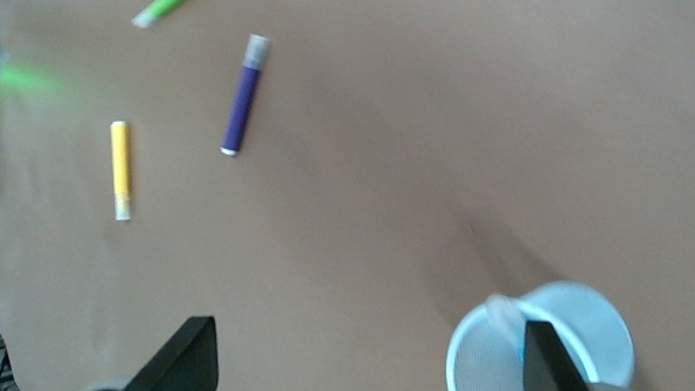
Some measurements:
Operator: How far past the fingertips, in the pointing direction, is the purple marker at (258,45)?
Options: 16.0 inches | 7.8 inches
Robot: 16.0 inches
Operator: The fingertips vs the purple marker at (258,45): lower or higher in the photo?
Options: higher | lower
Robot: lower
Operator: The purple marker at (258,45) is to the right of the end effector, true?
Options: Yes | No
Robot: No
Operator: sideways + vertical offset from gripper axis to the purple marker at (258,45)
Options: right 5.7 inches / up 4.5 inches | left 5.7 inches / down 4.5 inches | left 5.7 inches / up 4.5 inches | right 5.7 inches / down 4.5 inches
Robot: left 5.7 inches / up 4.5 inches
